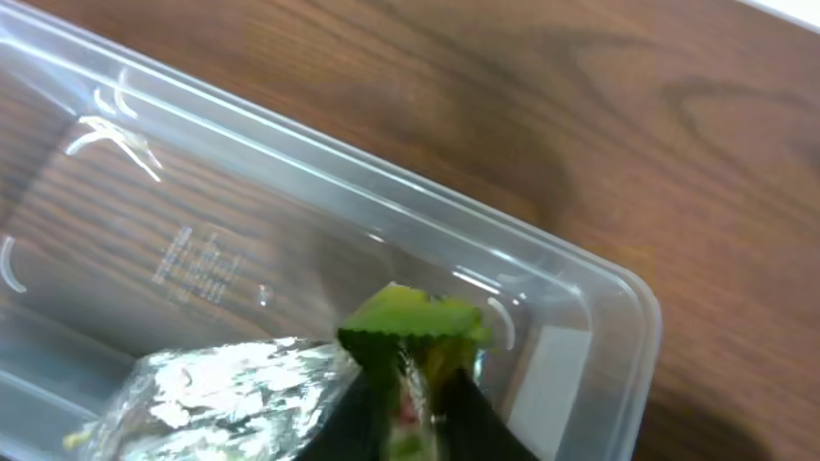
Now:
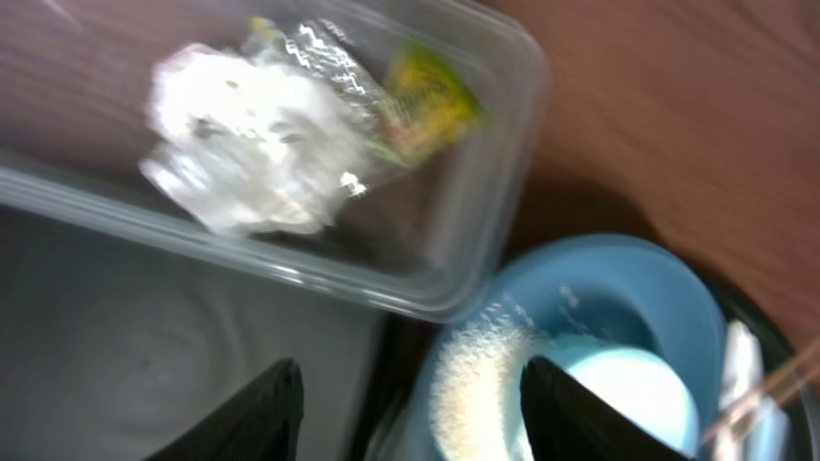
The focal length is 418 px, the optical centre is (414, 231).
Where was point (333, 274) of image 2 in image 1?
out of view
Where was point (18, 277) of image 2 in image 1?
out of view
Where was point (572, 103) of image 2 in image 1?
[669, 310]
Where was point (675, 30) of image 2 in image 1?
[788, 235]
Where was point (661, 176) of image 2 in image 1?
[787, 408]
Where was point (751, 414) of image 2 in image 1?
out of view
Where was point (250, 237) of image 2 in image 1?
out of view
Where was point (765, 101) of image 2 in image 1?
out of view
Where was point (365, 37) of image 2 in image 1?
[445, 233]
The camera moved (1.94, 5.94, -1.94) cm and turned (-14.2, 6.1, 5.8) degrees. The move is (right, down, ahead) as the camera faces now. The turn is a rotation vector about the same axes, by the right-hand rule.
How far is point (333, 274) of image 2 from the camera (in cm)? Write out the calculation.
Match in image 1: out of view, so can't triangulate
Depth by eye ≈ 17.0 cm
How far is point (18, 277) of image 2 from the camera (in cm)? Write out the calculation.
Match in image 1: out of view, so can't triangulate
Depth by eye ≈ 23.1 cm
